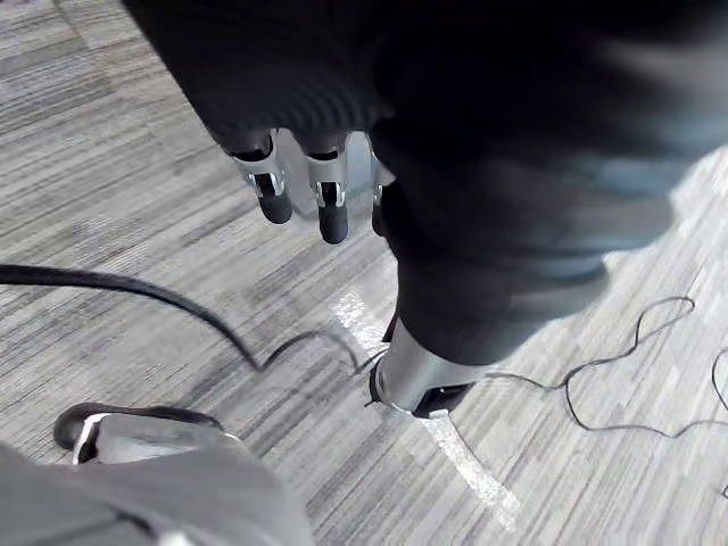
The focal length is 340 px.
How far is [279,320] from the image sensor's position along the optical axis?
59.6 centimetres

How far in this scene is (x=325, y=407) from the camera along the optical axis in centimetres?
59.5

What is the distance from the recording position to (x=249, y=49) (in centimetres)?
6.4

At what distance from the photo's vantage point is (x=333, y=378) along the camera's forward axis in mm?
611

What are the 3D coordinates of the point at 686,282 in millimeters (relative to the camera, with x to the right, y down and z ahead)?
(866, -5, 954)

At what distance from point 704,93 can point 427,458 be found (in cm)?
68.8

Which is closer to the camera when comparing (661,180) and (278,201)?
(661,180)

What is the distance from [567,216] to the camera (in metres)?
0.06

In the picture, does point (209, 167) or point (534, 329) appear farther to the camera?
point (209, 167)

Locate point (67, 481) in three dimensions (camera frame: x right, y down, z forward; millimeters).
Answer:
(-133, 86, 148)

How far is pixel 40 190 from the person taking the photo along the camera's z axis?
0.51 metres

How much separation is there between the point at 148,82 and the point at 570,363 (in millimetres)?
1015

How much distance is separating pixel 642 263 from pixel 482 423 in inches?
24.91

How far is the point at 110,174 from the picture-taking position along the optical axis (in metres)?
0.55

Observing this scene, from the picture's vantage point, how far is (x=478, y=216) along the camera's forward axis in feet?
0.20

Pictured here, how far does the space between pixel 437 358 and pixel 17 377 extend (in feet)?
2.09

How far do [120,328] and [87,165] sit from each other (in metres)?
0.26

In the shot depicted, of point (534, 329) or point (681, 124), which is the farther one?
point (534, 329)

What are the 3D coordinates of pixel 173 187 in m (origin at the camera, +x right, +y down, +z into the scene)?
(-0.338, -0.164, 0.582)

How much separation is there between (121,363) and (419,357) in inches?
22.50

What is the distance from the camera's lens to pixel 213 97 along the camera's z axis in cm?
7.6

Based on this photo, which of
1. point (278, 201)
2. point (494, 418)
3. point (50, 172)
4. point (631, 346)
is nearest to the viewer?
point (278, 201)

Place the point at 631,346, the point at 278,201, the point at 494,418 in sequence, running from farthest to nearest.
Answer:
the point at 631,346 > the point at 494,418 > the point at 278,201
